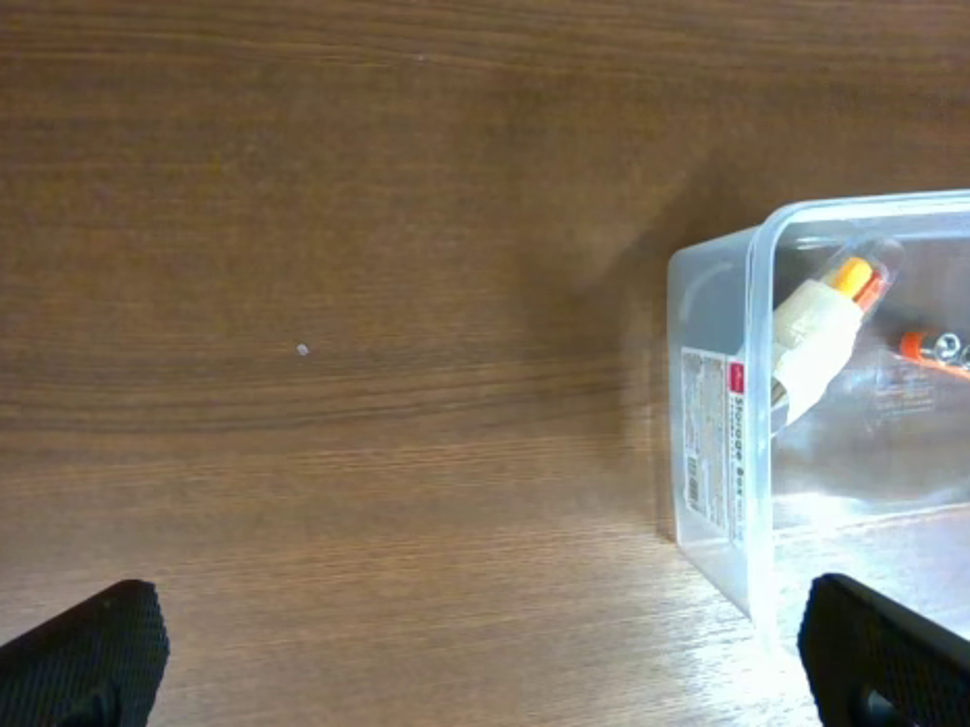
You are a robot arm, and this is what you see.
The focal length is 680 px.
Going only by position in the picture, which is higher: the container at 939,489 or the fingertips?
The container at 939,489.

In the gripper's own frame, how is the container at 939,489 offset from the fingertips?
Right by 26.6 cm / down by 16.2 cm / forward by 25.5 cm.

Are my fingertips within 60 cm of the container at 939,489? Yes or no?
Yes.

